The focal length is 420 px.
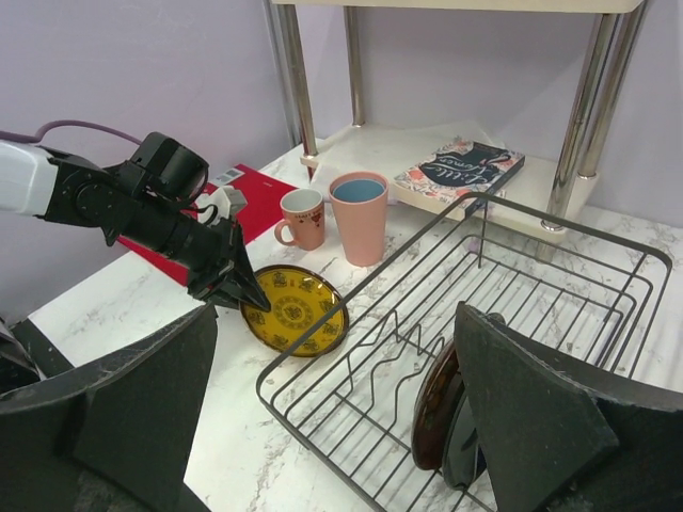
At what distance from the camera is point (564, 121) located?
26.30 inches

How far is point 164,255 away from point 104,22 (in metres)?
0.45

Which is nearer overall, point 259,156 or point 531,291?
point 531,291

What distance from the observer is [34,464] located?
6.1 centimetres

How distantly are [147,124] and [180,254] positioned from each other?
0.42 m

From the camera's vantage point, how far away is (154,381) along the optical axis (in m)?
0.10

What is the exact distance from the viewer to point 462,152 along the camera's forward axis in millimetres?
715

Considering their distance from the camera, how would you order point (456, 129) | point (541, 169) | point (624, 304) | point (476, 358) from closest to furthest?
point (476, 358) → point (624, 304) → point (541, 169) → point (456, 129)

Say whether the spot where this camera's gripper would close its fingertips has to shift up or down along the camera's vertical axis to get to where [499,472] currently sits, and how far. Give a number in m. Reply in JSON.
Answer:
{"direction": "down", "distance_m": 0.035}

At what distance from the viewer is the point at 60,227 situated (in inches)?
28.22

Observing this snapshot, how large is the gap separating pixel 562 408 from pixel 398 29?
2.665 feet

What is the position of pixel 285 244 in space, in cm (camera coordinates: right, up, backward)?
(-8.7, 2.0, -66.9)

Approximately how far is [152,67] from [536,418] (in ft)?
2.77

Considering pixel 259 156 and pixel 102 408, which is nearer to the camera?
pixel 102 408

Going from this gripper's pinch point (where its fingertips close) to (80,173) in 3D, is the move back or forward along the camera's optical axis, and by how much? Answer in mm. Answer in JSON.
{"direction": "forward", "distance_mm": 225}

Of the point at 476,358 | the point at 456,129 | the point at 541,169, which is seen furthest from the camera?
the point at 456,129

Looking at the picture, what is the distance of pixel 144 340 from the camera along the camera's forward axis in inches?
4.26

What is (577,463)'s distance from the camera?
0.07 m

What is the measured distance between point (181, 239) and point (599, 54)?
0.50 metres

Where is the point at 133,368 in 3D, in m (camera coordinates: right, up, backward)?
(-0.045, -0.024, -0.090)

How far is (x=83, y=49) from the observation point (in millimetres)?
651

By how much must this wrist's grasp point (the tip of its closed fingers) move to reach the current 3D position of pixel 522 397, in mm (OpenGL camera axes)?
(43, -11, 55)

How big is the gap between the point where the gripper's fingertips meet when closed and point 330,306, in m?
0.41

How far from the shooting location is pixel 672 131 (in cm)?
58.1

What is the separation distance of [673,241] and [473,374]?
68.0 centimetres

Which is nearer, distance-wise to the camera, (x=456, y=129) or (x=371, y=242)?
(x=371, y=242)

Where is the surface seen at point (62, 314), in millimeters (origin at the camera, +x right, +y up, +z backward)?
(-436, -90, -650)
